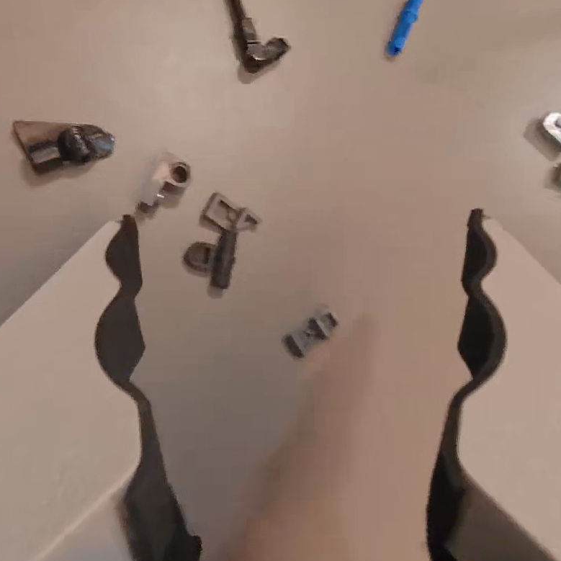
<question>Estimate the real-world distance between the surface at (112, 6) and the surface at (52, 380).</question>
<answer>About 12.2 cm.</answer>
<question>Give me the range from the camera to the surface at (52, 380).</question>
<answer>About 8.5 cm.</answer>
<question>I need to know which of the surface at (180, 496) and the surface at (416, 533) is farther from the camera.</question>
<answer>The surface at (416, 533).</answer>
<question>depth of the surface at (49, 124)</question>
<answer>About 15.3 cm.</answer>
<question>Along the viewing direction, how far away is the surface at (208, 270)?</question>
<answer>About 16.4 cm.</answer>
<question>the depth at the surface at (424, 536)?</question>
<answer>About 17.8 cm.</answer>
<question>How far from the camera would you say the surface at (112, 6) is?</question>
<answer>About 16.4 cm.</answer>
